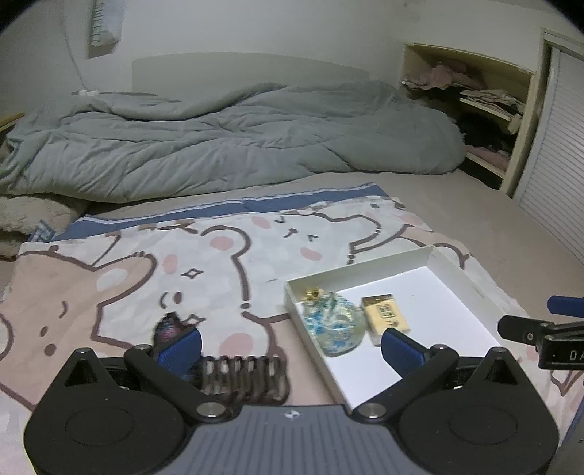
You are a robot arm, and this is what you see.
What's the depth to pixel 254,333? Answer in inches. 14.5
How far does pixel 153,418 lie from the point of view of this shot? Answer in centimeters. 5.2
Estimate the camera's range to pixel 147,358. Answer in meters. 0.083
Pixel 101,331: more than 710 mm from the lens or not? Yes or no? no
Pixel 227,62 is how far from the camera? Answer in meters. 0.917
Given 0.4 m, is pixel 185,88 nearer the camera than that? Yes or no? no
